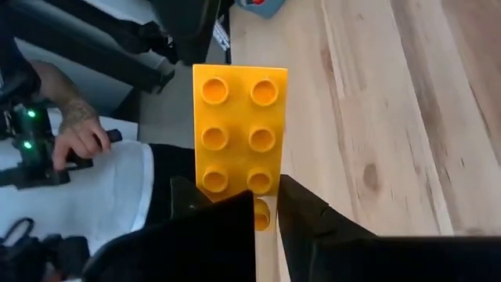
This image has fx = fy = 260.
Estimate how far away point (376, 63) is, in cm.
31.0
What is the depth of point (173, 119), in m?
2.814
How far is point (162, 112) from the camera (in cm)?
309.0
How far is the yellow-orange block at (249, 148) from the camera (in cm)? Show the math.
Physical size ≈ 3.2 cm
Edge pixels: (194, 145), (282, 150)
Size in the image = √((282 − 194)² + (150 − 145)²) = 88 px
Depth = focal length × physical size ÷ size in the image = 260 × 3.2 ÷ 88 = 9.5 cm
